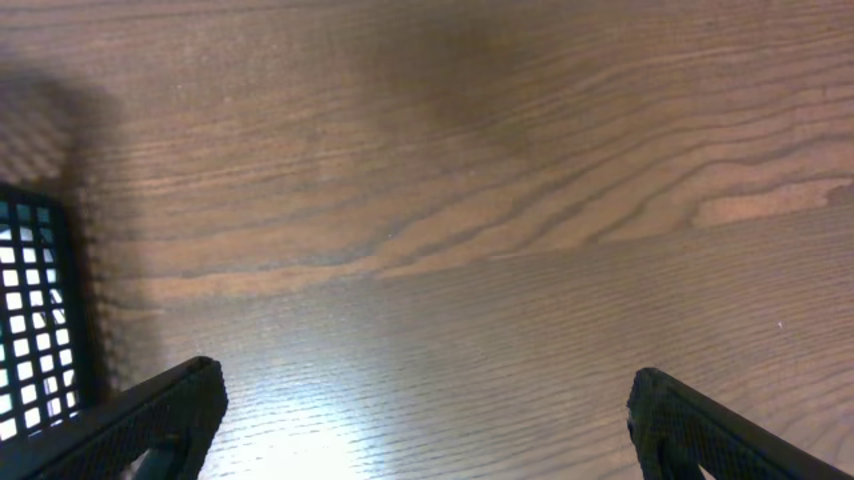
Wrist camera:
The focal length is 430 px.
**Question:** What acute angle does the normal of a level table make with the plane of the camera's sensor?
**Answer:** 86 degrees

